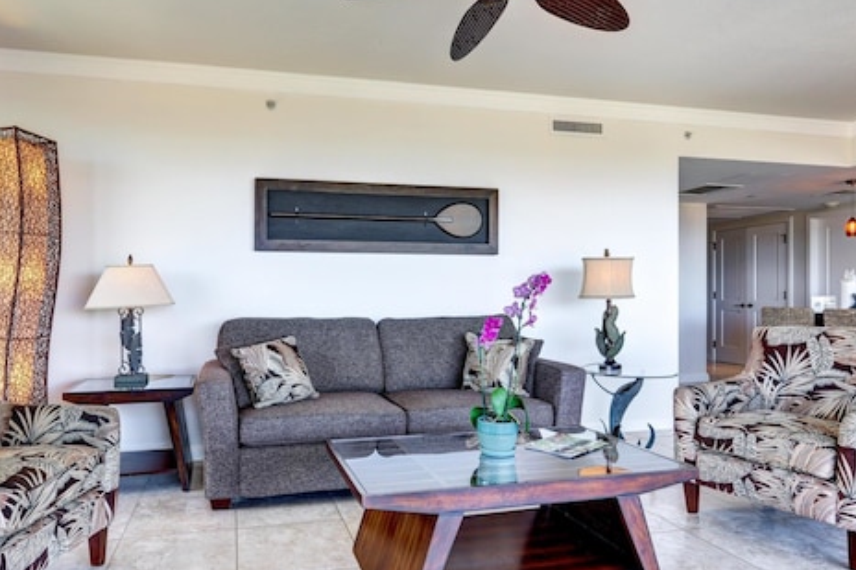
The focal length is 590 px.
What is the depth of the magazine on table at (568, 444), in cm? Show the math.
Edges: (523, 446), (603, 444)
True size ≈ 30.2 cm
Size in the image = √((603 − 523)² + (446 − 444)²) = 80 px
Distance = focal length × true size / size in the image = 590 × 30.2 / 80 = 222.7 cm
